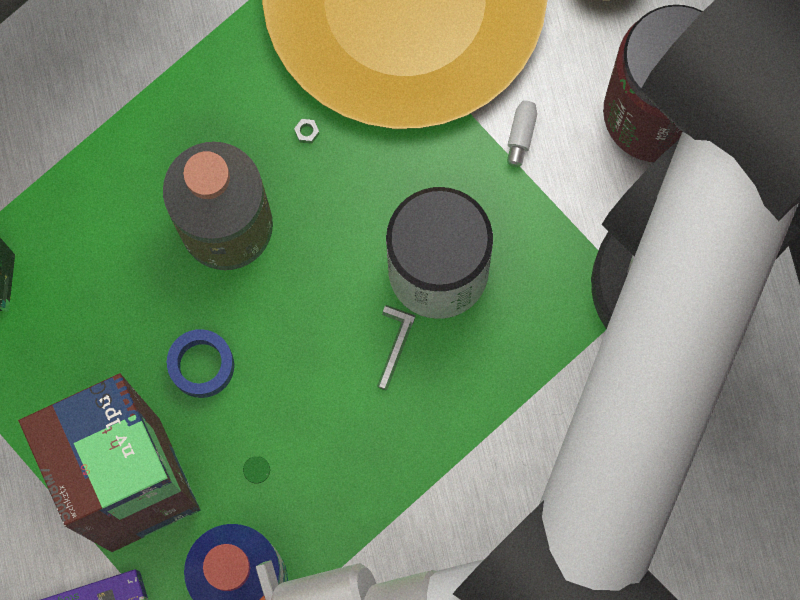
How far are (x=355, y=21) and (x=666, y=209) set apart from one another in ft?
1.916

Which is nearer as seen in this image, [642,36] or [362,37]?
[642,36]

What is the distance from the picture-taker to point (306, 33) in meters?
1.619

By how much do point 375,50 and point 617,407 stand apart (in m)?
0.575

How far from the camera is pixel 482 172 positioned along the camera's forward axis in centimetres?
160.8

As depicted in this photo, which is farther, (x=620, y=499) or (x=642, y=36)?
(x=642, y=36)

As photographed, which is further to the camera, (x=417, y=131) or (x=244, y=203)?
(x=417, y=131)

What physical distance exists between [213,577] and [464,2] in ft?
1.610

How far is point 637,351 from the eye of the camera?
1.108m

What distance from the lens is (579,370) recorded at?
157.9 cm

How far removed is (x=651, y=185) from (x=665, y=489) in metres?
0.292

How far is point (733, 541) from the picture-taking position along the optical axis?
1.553 metres

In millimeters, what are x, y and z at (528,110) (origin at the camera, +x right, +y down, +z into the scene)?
(95, -140, 1600)

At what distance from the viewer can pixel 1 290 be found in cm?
155.9

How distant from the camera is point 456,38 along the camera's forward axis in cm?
162.4

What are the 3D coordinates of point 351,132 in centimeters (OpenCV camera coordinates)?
(-3.6, -12.5, 161.5)

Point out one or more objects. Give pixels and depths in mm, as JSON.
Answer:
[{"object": "coin", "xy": [256, 469], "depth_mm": 1565}, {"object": "can", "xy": [439, 252], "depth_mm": 1484}]

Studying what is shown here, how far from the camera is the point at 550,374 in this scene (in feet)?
5.177
